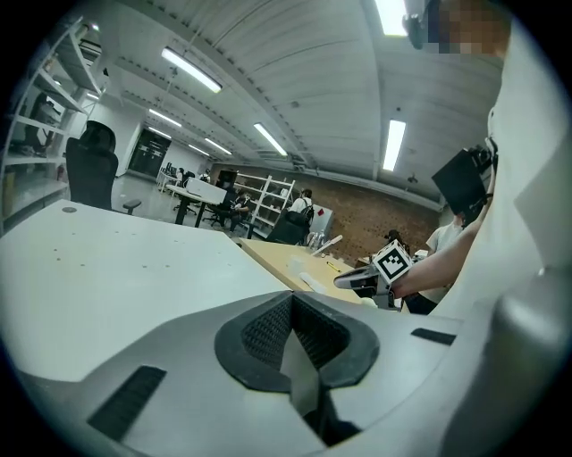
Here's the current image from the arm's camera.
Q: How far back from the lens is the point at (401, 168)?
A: 2.29 m
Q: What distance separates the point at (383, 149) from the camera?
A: 2.01 m
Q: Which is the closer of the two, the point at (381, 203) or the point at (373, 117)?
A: The point at (373, 117)
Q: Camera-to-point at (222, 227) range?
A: 3.34 m
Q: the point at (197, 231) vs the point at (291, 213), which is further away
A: The point at (291, 213)
